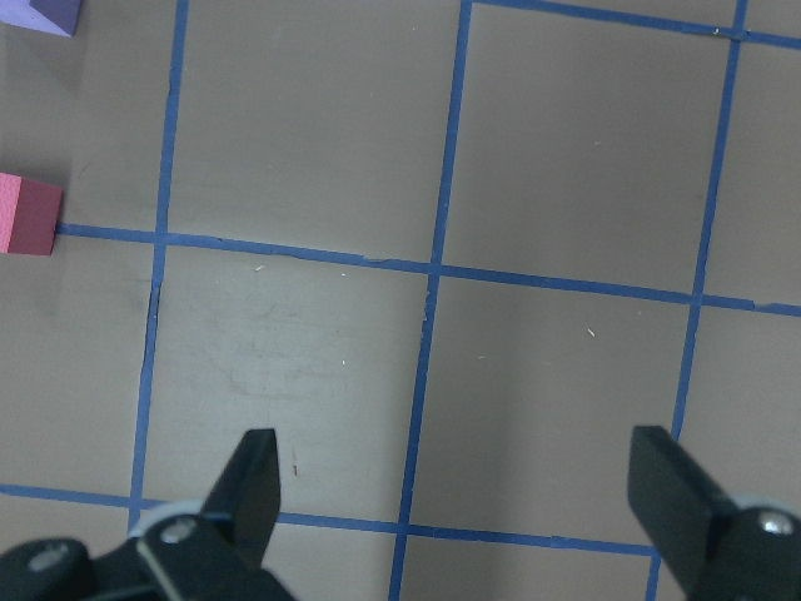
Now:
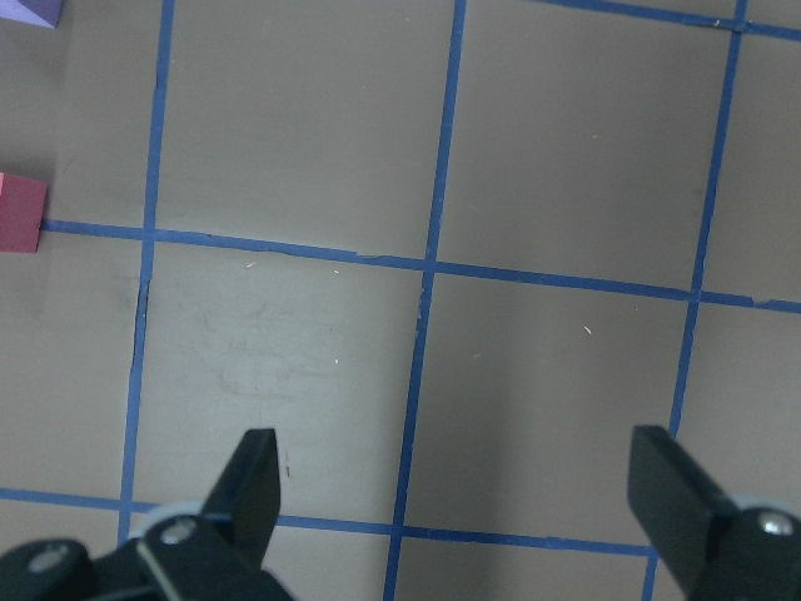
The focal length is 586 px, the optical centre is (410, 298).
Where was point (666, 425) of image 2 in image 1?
[668, 426]
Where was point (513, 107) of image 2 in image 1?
[517, 113]
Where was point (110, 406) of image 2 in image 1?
[122, 405]
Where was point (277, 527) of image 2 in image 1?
[280, 526]
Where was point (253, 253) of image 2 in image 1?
[262, 256]
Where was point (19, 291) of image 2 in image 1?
[34, 292]
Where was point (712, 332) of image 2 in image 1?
[714, 335]
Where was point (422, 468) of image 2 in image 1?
[427, 469]
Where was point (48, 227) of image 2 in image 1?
[63, 230]
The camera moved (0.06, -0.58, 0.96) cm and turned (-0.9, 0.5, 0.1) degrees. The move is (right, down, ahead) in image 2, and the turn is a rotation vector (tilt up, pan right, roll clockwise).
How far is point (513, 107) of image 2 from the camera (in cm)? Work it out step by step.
In image 1: (517, 113)
Lens distortion: small
Corrected for the turn = (517, 113) rotated by (0.9, -0.5, -0.1) degrees = (512, 103)
Disparity in y = 103 − 107 = -4 px, too small to triangulate
Depth ≈ 50.0 cm
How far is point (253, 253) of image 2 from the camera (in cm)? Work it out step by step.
In image 1: (262, 256)
Lens distortion: small
Corrected for the turn = (262, 256) rotated by (0.9, -0.5, -0.1) degrees = (256, 247)
Disparity in y = 247 − 253 = -6 px, too small to triangulate
Depth ≈ 50.1 cm
